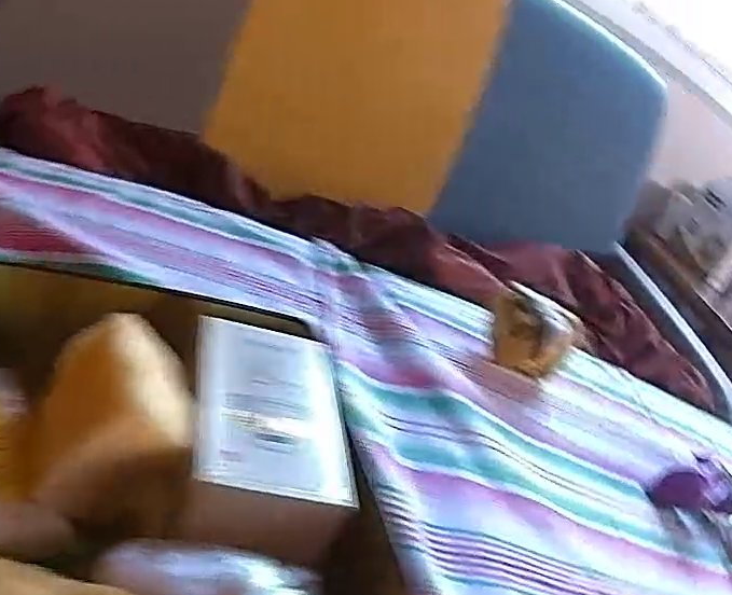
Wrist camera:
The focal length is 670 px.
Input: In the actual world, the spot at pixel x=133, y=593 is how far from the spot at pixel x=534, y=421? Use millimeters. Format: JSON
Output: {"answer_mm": 334}
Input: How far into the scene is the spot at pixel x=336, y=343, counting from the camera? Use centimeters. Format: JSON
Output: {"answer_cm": 40.5}
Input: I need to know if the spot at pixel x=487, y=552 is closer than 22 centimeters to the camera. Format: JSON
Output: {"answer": false}
